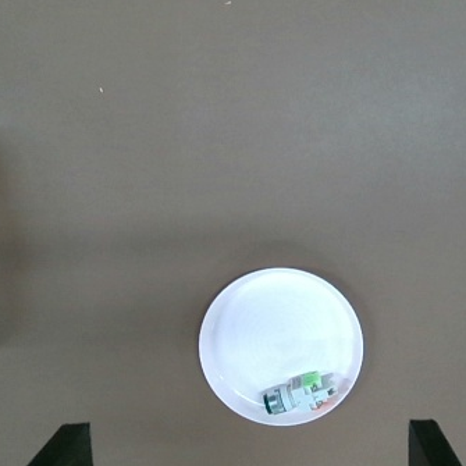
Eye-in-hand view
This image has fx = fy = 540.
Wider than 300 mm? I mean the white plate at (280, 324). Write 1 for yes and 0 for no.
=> 0
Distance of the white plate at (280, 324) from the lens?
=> about 615 mm
